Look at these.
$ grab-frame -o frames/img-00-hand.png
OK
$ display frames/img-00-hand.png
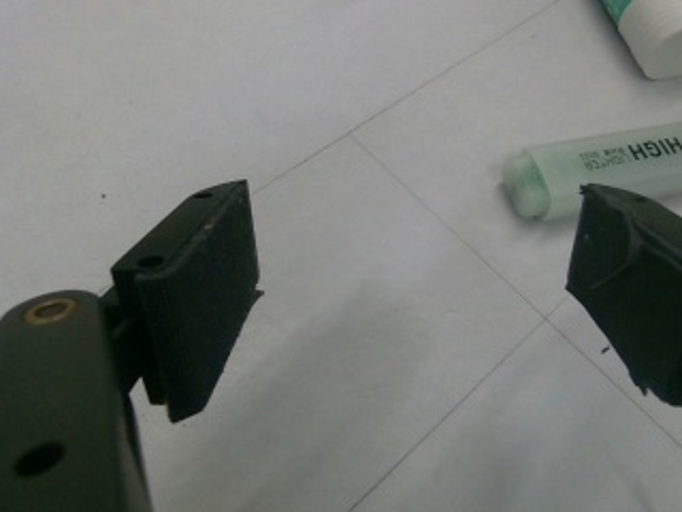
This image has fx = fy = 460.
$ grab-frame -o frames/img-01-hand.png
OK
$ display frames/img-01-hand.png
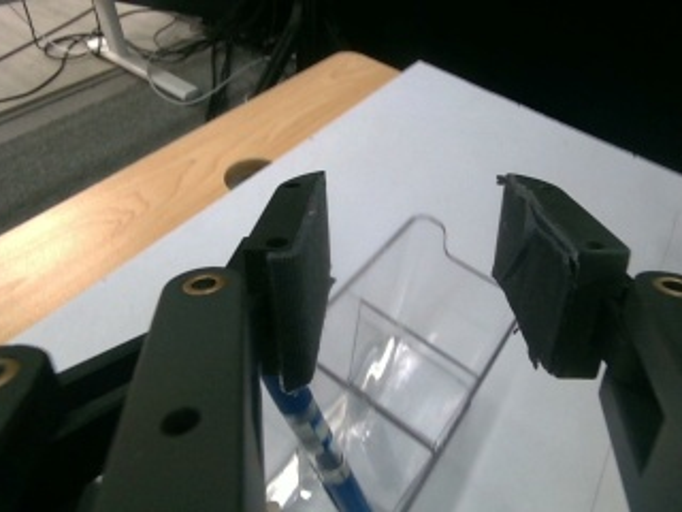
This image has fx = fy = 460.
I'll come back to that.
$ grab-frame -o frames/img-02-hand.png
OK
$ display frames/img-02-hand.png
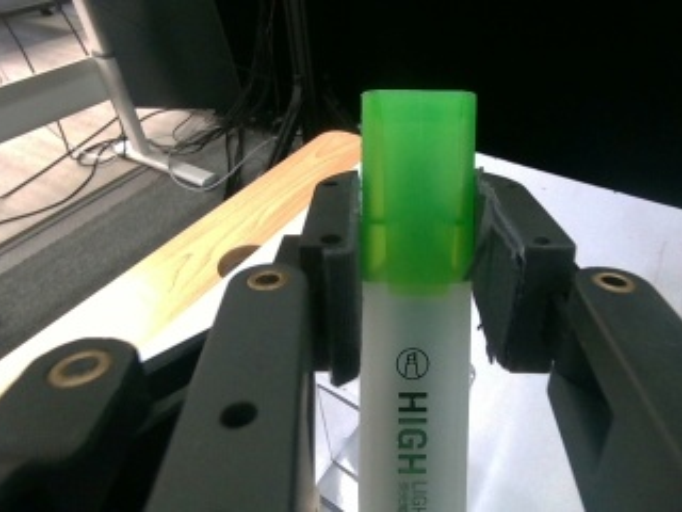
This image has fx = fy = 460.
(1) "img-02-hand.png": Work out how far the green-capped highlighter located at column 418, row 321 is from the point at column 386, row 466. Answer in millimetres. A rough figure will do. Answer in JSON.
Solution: {"result_mm": 36}
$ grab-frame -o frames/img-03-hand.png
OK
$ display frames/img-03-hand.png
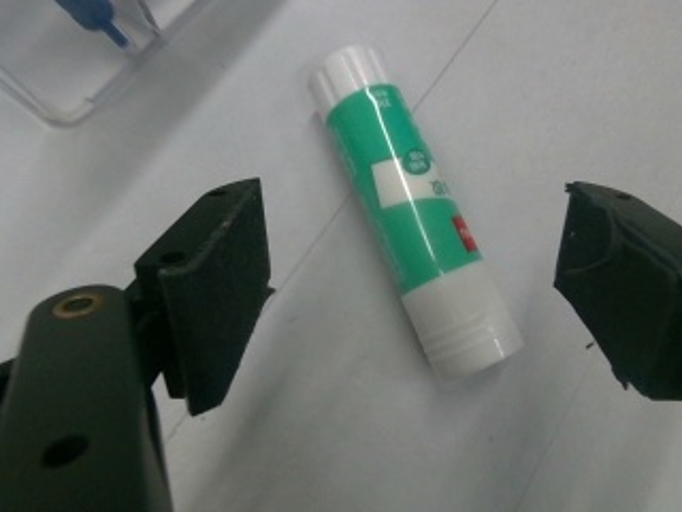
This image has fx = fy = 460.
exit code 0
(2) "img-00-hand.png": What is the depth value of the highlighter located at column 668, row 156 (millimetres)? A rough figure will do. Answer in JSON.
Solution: {"result_mm": 140}
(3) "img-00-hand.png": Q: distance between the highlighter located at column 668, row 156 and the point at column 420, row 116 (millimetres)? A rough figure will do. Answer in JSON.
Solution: {"result_mm": 84}
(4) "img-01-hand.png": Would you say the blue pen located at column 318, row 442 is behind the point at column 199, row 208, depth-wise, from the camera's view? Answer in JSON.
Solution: {"result": false}
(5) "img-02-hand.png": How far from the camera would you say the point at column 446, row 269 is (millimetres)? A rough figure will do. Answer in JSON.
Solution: {"result_mm": 103}
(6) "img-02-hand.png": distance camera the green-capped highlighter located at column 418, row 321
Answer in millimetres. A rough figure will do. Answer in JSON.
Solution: {"result_mm": 105}
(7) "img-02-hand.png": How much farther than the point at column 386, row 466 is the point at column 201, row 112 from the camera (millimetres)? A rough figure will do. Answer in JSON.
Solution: {"result_mm": 2065}
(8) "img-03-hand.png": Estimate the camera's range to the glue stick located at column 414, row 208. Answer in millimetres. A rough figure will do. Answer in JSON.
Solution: {"result_mm": 122}
